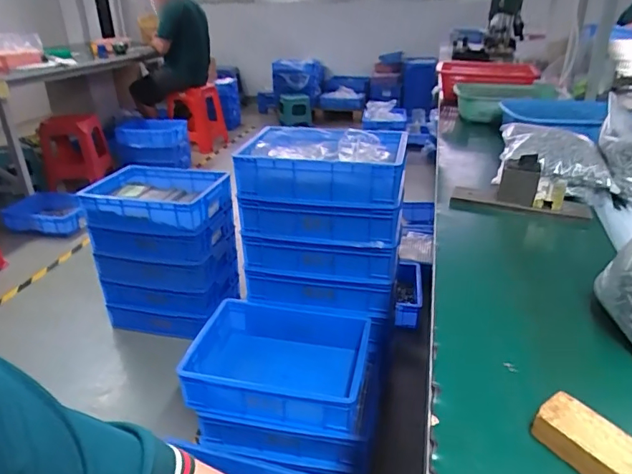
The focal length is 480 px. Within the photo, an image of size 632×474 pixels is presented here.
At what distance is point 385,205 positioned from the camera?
1098 millimetres

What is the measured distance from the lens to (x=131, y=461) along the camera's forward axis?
0.870 feet

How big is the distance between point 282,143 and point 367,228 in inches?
15.41

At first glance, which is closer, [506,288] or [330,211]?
[506,288]

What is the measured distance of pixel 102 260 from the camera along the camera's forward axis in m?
1.545

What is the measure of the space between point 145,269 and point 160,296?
104mm

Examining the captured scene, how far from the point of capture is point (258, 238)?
4.006ft

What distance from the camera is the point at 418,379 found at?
1.385m

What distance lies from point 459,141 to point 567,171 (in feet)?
1.374

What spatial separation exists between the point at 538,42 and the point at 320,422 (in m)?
1.499

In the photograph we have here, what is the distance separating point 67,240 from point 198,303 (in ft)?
3.551

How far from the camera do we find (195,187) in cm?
166.1

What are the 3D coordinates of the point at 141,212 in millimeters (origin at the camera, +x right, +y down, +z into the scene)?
(-526, -75, 1439)

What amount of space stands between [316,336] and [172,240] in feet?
1.809

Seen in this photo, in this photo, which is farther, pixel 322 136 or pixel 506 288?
pixel 322 136

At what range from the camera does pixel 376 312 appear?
1.232 meters

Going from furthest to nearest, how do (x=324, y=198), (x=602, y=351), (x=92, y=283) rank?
(x=92, y=283)
(x=324, y=198)
(x=602, y=351)

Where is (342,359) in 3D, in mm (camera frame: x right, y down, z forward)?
(70, 328, 1273)

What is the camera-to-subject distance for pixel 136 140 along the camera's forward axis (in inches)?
108.30

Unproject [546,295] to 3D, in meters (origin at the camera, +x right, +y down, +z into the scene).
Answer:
(0.304, 0.077, 0.630)

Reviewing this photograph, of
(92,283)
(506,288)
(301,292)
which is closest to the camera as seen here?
(506,288)

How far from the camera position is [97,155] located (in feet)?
8.790

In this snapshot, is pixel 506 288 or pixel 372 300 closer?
pixel 506 288
